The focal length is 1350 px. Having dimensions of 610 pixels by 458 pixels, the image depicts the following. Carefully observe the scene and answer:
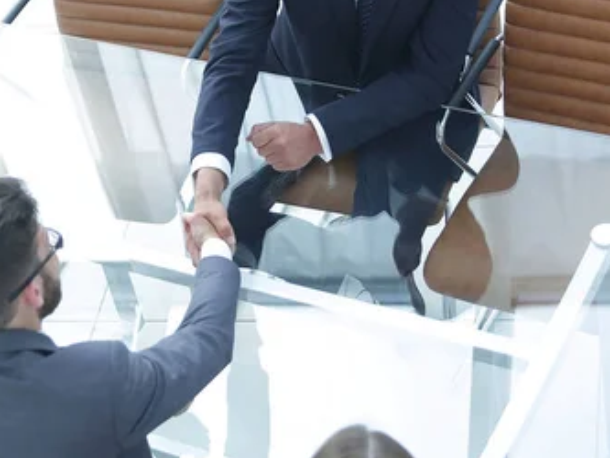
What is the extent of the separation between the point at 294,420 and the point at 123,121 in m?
0.96

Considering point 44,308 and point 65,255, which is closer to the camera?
point 44,308

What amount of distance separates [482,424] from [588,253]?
47 centimetres

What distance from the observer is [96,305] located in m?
2.72

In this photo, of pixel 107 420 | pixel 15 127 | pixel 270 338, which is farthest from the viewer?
pixel 15 127

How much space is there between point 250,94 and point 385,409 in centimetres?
91

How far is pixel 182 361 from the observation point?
7.51ft

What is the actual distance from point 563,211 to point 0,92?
136cm

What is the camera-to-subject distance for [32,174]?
9.86 feet

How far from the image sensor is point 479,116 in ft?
9.70

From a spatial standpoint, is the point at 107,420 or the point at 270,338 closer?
the point at 107,420

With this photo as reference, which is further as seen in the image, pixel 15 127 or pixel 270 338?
pixel 15 127

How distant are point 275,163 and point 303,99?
0.23 m

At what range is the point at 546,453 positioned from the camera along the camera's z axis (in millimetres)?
2339

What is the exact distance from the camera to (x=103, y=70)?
10.5ft

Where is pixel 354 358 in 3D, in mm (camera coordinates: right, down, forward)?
(92, 241, 2541)

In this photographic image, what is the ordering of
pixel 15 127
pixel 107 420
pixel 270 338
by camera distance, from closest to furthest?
pixel 107 420 → pixel 270 338 → pixel 15 127

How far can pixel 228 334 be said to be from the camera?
8.00 ft

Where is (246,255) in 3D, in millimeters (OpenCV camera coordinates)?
(-120, 54, 2762)

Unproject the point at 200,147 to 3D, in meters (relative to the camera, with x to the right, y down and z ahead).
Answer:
(-0.22, -0.17, 2.87)

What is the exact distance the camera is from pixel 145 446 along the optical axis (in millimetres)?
2333

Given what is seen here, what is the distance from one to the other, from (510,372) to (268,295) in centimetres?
50

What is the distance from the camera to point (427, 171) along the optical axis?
2922 mm
